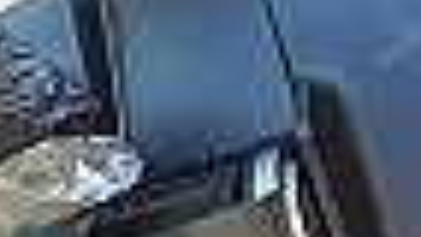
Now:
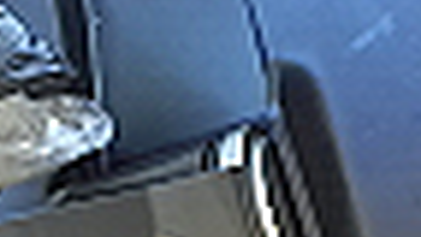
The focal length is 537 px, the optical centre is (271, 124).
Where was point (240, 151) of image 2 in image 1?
[272, 177]
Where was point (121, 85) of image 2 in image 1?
[144, 104]
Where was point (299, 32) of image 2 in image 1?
[325, 48]
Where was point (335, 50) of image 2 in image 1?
[362, 67]
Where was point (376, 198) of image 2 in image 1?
[410, 217]
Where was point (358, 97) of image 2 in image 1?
[388, 114]
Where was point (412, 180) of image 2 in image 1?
out of view
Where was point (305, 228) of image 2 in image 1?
out of view
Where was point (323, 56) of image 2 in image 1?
[351, 72]
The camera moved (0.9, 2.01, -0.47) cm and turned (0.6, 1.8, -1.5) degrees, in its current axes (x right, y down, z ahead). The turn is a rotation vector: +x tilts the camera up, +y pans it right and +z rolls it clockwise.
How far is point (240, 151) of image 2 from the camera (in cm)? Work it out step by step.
Match in image 1: (272, 177)
Lens distortion: small
Corrected for the turn = (272, 177) rotated by (-0.6, -1.8, 1.5) degrees = (254, 182)
Disparity in y = 182 − 151 = 31 px
Pixels from centre = 182 − 124 = 58 px
Depth = (focal length × move down − pixels from centre × move ahead) ÷ disparity = (537 × 2.01 − 58 × (-0.47)) ÷ 31 = (1079.37 − (-27.26)) ÷ 31 = 1106.63 ÷ 31 = 35.7 cm
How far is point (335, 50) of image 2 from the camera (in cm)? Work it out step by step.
Match in image 1: (362, 67)
Lens distortion: small
Corrected for the turn = (362, 67) rotated by (-0.6, -1.8, 1.5) degrees = (346, 75)
Disparity in y = 75 − 50 = 25 px
Pixels from centre = 75 − 124 = -49 px
Depth = (focal length × move down − pixels from centre × move ahead) ÷ disparity = (537 × 2.01 − (-49) × (-0.47)) ÷ 25 = (1079.37 − 23.03) ÷ 25 = 1056.34 ÷ 25 = 42.3 cm
